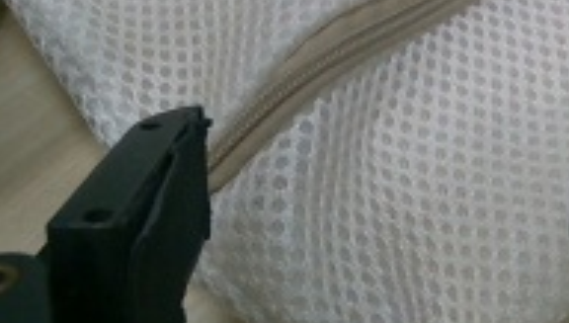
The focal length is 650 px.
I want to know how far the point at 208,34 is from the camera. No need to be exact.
That's 5 in.
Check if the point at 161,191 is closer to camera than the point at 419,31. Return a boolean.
True
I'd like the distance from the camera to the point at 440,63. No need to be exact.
Close to 5 in.
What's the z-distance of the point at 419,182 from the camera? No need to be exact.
About 5 in.
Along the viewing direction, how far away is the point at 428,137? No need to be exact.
The depth is 5 in.
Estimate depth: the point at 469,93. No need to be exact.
I'd say 5 in.
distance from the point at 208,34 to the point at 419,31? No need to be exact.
roughly 2 in
